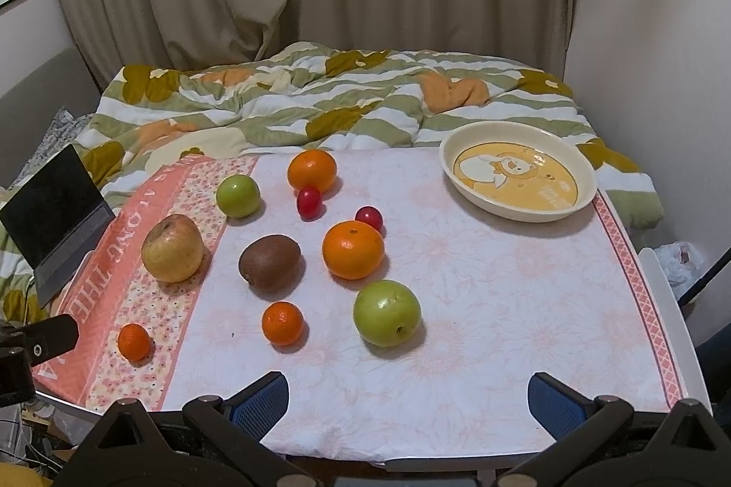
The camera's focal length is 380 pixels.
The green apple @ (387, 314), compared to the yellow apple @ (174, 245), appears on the right side in the image.
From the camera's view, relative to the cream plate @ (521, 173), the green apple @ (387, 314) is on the left.
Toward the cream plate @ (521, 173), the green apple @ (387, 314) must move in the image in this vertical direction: up.
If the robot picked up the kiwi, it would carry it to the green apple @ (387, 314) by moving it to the right in the frame.
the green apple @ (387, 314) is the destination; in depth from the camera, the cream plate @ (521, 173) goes closer
